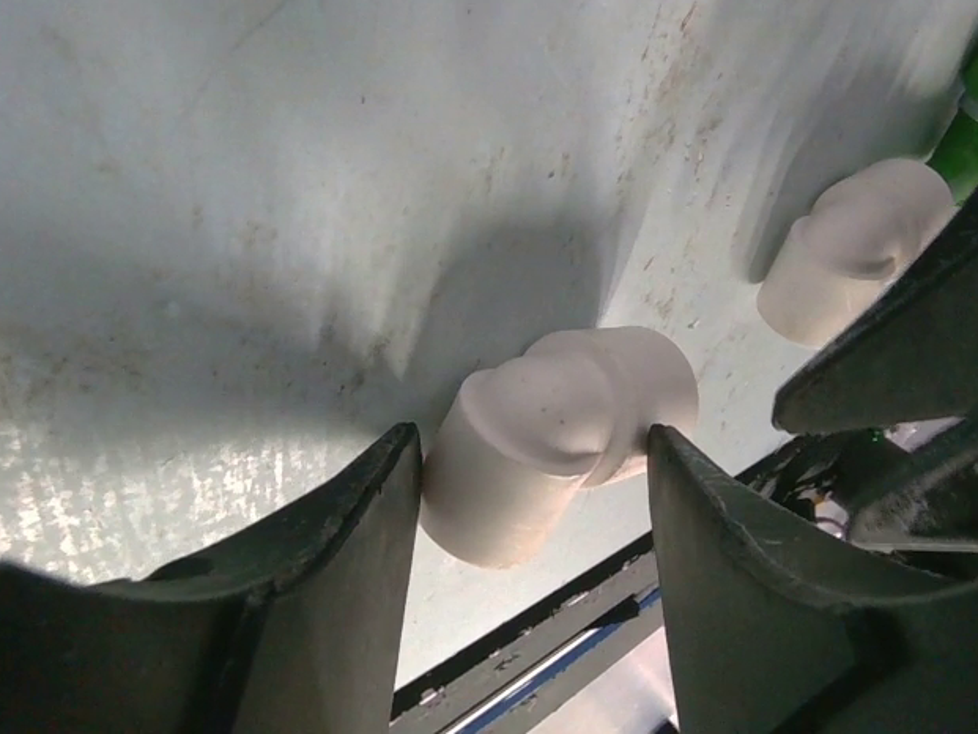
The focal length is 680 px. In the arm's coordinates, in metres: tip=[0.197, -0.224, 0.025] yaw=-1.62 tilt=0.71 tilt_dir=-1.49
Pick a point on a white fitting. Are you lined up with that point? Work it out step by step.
White fitting: pixel (540, 435)
Spot straight below the gripper: (537, 438)
Error right in the picture ≈ -0.005 m
Error up in the picture ≈ 0.012 m
Picture right, in the arm's axes = (cos(yaw), sin(yaw)) = (cos(-1.62), sin(-1.62)) = (-0.049, -0.999)
Picture up, in the arm's axes = (-sin(yaw), cos(yaw)) = (0.999, -0.049)
Move = error right × picture right + error up × picture up = -0.005 × (-0.049, -0.999) + 0.012 × (0.999, -0.049) = (0.012, 0.004) m
Target = tip + move = (0.197, -0.224) + (0.012, 0.004) = (0.209, -0.220) m
Length of the move = √(0.012² + 0.004²) = 0.013 m
Lined up (within 0.02 m)? 0.013 < 0.02, so yes
